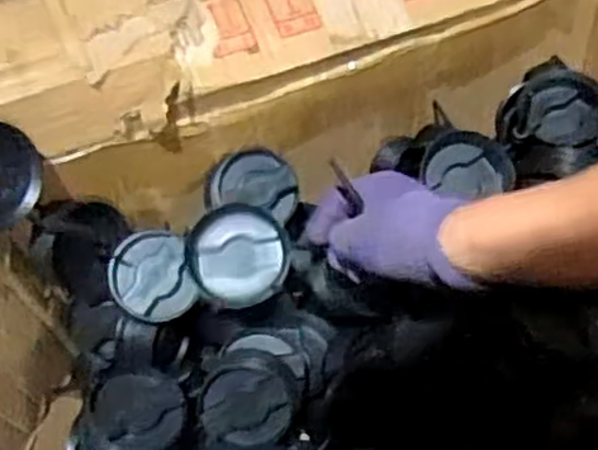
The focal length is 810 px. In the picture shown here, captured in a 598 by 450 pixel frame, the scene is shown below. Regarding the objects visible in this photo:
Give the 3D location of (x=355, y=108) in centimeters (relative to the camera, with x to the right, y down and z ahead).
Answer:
(5.0, -10.1, 71.4)

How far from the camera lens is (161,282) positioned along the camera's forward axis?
64.1cm

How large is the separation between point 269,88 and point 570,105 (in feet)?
0.83

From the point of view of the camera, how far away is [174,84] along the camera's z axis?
0.61 meters

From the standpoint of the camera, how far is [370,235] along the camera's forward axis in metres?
0.49

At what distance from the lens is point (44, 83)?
0.61m

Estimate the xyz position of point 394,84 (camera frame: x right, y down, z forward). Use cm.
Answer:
(8.4, -12.1, 70.9)

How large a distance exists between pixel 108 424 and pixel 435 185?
1.012 ft

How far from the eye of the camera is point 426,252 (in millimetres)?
466

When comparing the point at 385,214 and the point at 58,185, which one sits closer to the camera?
the point at 385,214

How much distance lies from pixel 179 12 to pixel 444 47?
0.22 m

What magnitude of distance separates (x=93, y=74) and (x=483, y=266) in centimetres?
32.8

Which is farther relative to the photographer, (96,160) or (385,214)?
(96,160)

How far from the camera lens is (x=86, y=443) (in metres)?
0.58

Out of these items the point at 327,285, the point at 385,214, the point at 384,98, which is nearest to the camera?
the point at 385,214

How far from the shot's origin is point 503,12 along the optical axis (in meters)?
0.69

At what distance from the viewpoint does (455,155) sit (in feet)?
2.16

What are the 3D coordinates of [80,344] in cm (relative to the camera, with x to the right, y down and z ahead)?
(-18.2, 10.1, 70.7)

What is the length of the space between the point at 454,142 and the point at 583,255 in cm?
25.1

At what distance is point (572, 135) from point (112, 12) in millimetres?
375

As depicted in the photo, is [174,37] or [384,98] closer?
[174,37]

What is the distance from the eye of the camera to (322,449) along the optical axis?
595 millimetres

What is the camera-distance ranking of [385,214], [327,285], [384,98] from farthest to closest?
[384,98] > [327,285] > [385,214]
